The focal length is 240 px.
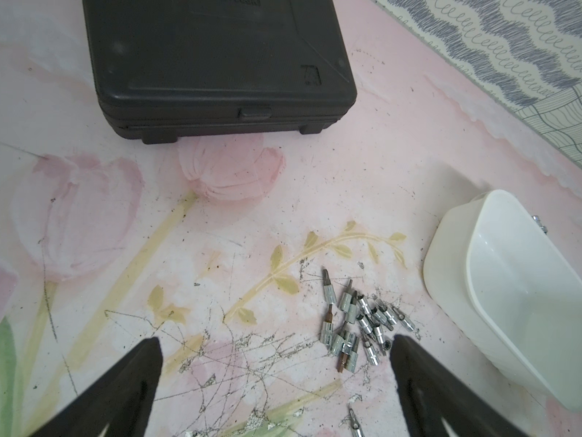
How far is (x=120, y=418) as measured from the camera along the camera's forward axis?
0.08 meters

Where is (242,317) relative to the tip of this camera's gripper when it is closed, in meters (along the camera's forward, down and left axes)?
(0.132, 0.037, 0.040)

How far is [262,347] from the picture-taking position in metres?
0.23

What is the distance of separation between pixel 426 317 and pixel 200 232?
293 mm

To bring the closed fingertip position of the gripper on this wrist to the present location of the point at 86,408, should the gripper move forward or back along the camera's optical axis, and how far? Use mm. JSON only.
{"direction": "back", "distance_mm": 35}

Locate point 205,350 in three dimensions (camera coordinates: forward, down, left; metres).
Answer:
(0.211, 0.107, 0.074)

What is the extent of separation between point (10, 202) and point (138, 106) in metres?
0.12

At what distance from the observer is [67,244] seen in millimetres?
181

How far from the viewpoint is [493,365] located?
36.0 centimetres

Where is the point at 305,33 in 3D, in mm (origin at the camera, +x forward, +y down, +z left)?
(234, -167, -13)

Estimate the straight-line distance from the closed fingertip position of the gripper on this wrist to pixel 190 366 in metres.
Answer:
0.15

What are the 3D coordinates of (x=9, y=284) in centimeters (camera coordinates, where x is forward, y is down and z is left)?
(16.3, 4.4, 20.1)

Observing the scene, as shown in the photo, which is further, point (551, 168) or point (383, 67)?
point (551, 168)

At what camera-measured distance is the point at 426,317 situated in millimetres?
323

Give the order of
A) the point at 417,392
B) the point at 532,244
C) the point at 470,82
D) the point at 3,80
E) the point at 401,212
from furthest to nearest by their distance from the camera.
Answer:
the point at 470,82 → the point at 532,244 → the point at 401,212 → the point at 3,80 → the point at 417,392

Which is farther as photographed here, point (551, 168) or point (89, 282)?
point (551, 168)

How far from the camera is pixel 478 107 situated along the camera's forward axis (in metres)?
0.46

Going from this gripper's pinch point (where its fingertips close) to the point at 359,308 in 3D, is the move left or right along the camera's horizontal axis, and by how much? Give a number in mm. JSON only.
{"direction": "right", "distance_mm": 81}

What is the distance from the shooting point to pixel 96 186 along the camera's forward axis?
0.20 metres

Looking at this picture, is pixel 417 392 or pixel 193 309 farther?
pixel 193 309

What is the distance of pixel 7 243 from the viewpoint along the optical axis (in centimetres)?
16.6

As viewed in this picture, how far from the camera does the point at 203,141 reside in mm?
240

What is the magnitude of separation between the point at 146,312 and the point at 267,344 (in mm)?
110

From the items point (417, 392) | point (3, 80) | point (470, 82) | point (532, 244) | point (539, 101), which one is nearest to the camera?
point (417, 392)

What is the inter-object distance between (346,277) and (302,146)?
0.494 ft

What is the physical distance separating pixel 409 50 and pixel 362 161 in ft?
0.76
